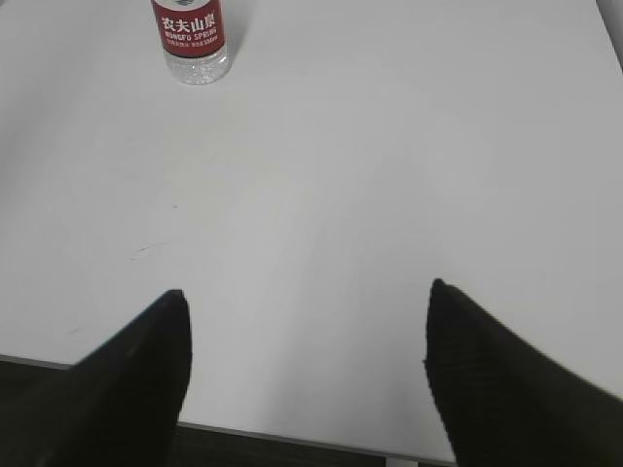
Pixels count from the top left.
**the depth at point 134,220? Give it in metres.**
0.392

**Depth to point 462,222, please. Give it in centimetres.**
40.1

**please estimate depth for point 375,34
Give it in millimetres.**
546

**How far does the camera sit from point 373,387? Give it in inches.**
12.6

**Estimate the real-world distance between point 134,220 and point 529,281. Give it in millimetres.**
316

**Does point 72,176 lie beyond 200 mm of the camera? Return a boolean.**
true

